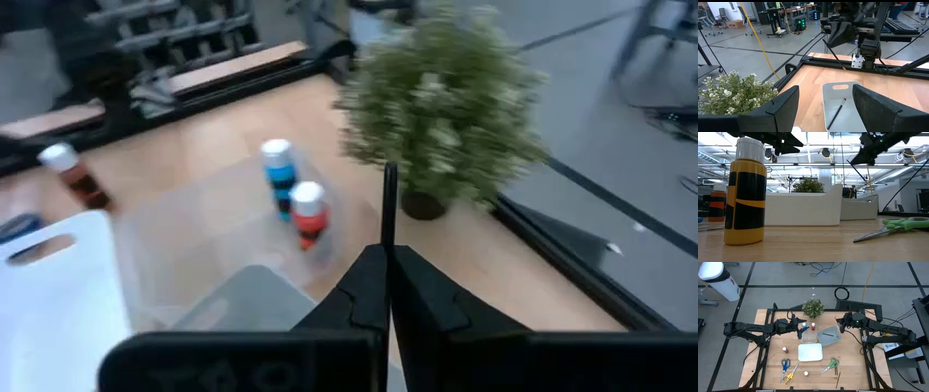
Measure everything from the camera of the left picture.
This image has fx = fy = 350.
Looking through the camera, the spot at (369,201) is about 18 inches away.
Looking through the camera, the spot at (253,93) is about 26 inches away.
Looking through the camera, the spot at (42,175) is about 21 inches away.
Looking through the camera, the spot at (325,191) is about 18 inches away.
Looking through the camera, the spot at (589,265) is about 13 inches away.
